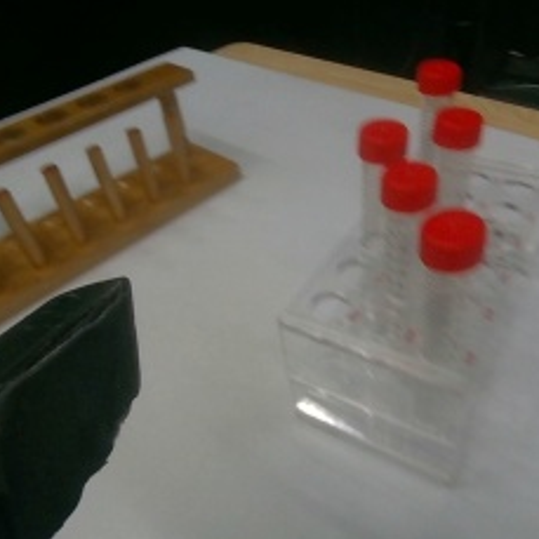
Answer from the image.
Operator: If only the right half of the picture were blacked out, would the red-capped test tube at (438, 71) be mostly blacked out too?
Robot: yes
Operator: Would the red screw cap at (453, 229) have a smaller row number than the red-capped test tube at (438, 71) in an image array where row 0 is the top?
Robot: no
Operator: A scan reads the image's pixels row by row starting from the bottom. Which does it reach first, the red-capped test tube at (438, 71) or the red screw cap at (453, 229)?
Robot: the red screw cap
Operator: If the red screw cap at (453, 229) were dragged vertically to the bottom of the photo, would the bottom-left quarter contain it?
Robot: no
